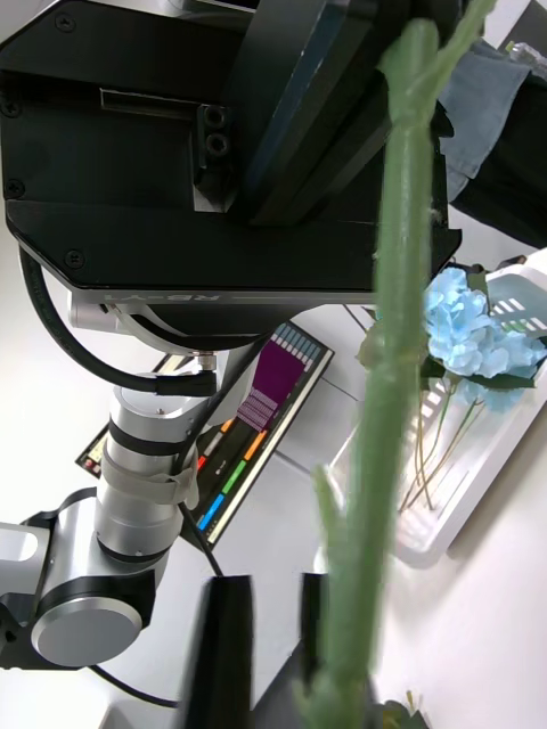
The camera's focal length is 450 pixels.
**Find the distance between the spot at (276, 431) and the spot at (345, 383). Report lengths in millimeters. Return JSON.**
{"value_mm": 521}

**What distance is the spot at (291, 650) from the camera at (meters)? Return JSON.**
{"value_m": 2.409}

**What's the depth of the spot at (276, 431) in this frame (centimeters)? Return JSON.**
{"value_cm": 202.1}

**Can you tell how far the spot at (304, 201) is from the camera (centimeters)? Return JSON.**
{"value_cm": 10.2}

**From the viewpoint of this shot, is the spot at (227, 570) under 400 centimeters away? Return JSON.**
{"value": true}

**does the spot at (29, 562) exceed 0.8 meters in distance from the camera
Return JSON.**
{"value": false}

